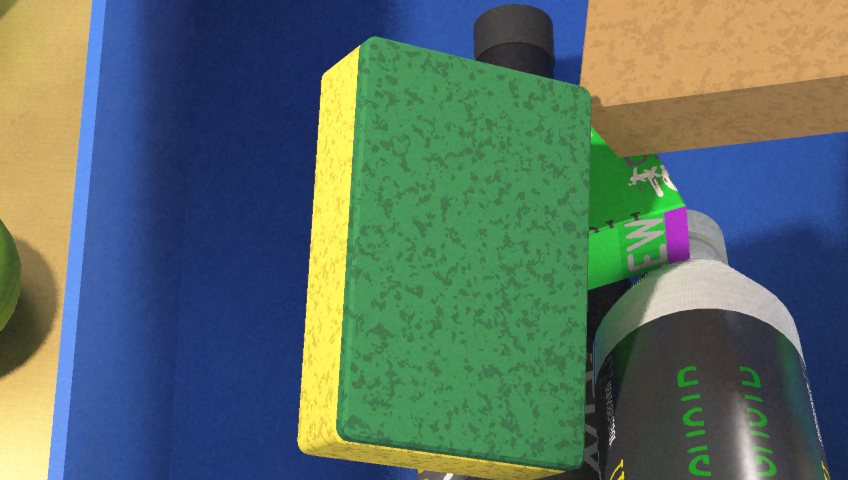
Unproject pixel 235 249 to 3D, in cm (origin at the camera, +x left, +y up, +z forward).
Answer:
(7.1, -0.4, 68.1)

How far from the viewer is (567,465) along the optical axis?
1.639 feet

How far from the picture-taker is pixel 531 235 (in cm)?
51.2

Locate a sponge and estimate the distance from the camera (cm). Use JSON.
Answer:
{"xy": [447, 267], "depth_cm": 49.7}

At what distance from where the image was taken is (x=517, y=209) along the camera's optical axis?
1.680 ft

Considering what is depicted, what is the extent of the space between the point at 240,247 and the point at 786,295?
0.204m

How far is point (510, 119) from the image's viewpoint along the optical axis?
1.701 feet

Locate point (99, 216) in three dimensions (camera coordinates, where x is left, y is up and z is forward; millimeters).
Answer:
(93, 7, 516)

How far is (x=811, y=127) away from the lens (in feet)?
1.748

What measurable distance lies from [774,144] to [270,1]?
21.0 centimetres

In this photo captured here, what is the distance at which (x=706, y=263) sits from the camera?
559mm

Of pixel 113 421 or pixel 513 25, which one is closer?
pixel 113 421

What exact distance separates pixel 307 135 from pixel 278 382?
0.105m

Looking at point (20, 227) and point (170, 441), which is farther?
point (20, 227)

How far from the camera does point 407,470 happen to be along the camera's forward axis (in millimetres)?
637

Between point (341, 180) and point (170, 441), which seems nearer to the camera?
point (341, 180)

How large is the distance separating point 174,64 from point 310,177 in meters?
0.069

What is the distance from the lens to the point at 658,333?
526 mm
